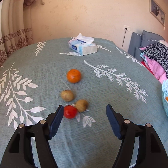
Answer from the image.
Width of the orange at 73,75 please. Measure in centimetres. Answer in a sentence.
The width across the orange at 73,75 works out to 3.9 centimetres.

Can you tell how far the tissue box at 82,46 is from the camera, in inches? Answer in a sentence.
The distance between the lens and the tissue box at 82,46 is 12.0 inches.

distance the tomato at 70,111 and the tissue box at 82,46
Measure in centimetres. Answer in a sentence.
The real-world distance between the tomato at 70,111 and the tissue box at 82,46 is approximately 26.7 centimetres.

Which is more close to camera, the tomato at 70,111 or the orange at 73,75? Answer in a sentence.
In the comparison between the tomato at 70,111 and the orange at 73,75, the closer to the camera is the tomato.

